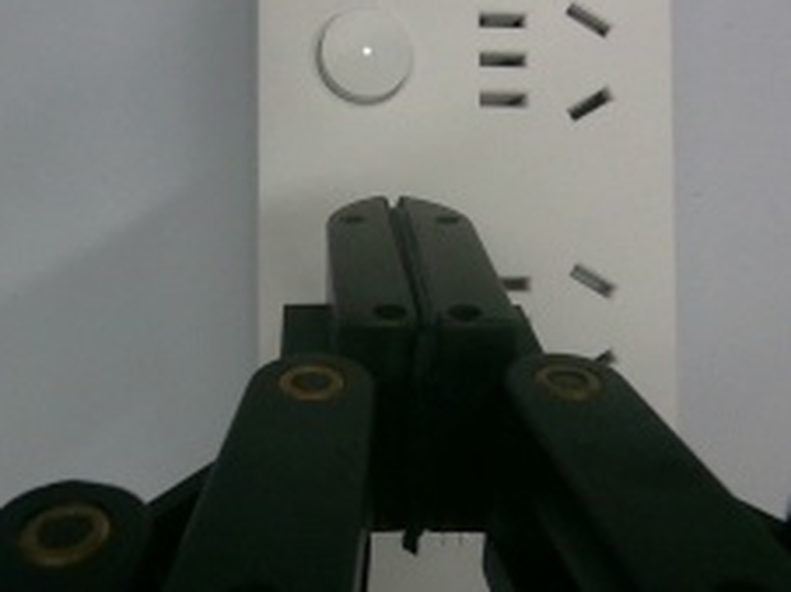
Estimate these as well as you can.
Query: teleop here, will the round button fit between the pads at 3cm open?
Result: Yes.
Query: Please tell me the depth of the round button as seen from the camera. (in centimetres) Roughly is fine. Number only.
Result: 12
